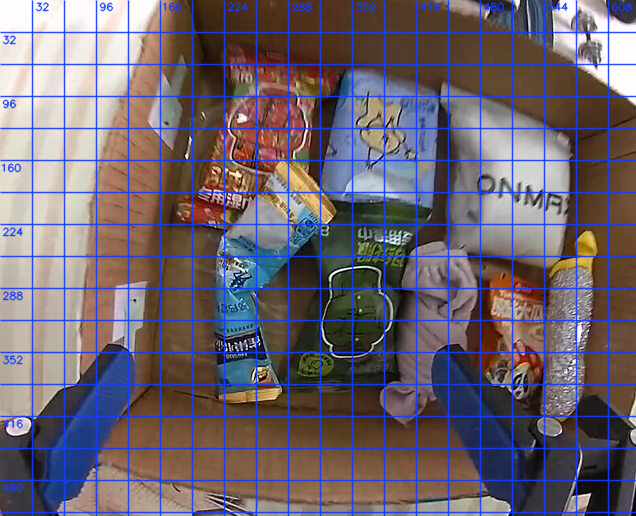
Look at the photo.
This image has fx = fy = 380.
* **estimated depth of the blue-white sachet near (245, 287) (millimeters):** 207
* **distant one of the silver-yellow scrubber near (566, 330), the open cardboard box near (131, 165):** silver-yellow scrubber
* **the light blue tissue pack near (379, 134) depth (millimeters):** 218
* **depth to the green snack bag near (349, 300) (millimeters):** 206
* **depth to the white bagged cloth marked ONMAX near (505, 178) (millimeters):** 206
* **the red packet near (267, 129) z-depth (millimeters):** 209
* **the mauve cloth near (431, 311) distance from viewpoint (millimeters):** 219
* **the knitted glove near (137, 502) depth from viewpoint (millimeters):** 229
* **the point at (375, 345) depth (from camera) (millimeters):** 214
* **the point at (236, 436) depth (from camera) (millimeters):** 180
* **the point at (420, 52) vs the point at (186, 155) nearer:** point at (420, 52)
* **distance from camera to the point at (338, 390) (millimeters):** 229
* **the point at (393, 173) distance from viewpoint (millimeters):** 219
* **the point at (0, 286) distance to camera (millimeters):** 214
